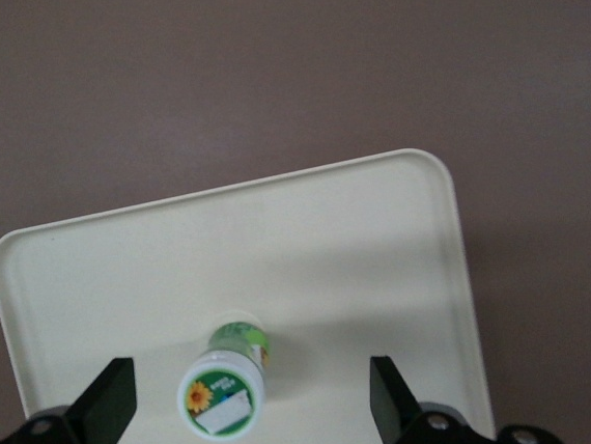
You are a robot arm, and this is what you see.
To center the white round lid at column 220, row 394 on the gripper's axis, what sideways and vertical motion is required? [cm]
2.9 cm to the left / 6.9 cm down.

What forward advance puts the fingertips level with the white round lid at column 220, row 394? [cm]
Around 9.1 cm.

